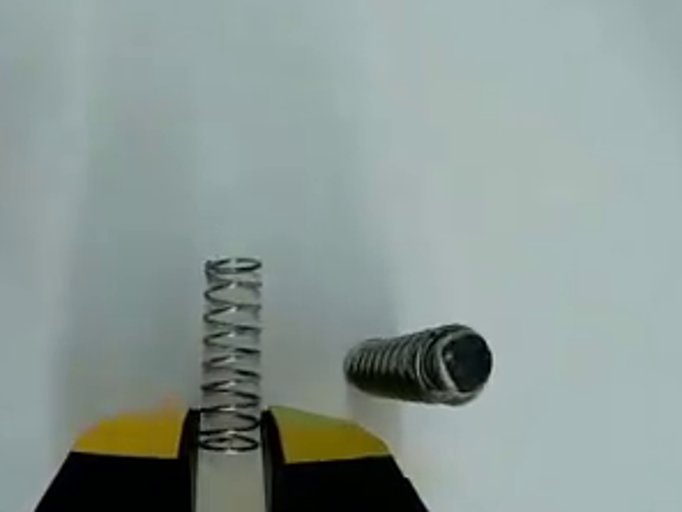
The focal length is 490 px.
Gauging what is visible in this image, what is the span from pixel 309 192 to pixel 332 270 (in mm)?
25

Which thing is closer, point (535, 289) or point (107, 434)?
point (107, 434)

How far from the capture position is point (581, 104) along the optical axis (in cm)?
18.8

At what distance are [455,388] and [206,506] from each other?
3.03 inches

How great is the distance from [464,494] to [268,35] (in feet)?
0.534

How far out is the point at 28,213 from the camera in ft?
0.405

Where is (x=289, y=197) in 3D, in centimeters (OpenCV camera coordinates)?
(-1.5, -1.7, 14.3)

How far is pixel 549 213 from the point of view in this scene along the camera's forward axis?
165 millimetres

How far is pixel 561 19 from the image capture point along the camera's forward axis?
20.3cm

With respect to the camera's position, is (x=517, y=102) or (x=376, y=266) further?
(x=517, y=102)

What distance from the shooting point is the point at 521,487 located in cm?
13.4

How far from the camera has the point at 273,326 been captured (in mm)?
131

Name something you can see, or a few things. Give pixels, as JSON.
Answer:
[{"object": "sleeved pin", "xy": [415, 360]}]

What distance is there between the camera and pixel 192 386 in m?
0.122

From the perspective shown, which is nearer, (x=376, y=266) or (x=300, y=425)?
(x=300, y=425)

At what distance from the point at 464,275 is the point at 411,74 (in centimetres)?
7.4

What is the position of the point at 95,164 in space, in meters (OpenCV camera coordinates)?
(-0.073, -0.028, 0.133)

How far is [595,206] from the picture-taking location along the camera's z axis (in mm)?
172
